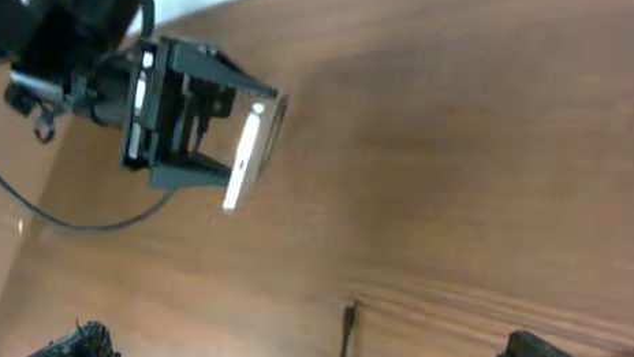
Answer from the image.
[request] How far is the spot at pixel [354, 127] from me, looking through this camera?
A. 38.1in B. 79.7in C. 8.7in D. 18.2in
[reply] D.
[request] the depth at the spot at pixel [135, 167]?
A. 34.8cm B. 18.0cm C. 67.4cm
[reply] A.
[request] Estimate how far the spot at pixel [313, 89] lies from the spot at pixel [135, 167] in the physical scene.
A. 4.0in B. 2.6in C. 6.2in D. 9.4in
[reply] D.
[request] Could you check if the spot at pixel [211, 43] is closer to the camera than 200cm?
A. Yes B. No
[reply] A.
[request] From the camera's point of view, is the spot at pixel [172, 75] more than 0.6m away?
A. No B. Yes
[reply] A.
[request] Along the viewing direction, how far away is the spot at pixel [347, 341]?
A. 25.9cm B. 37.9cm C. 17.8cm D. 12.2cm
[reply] B.
